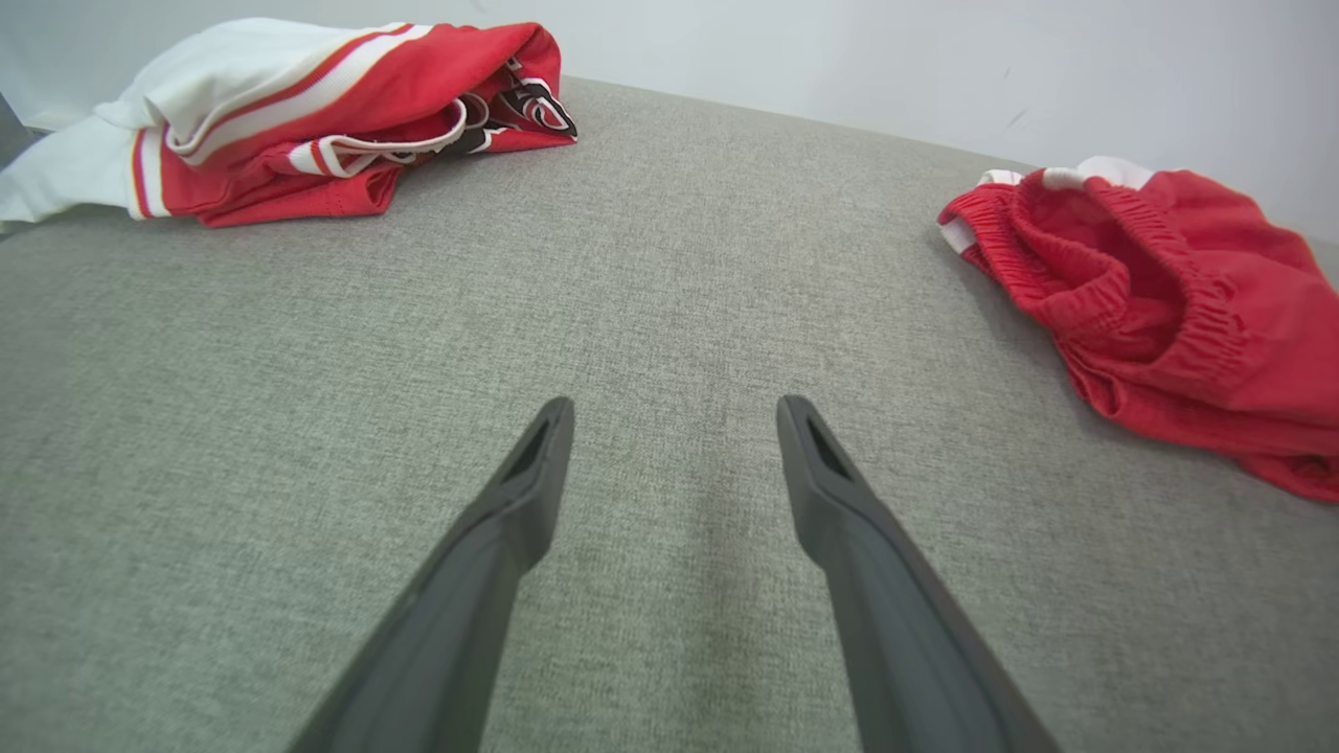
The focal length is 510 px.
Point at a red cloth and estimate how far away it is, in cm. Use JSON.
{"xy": [453, 92], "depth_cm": 20.3}
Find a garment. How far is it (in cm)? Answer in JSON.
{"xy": [1178, 294], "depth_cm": 15.4}
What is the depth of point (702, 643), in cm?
11.8
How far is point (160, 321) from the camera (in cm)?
15.9
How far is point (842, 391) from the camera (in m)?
0.167
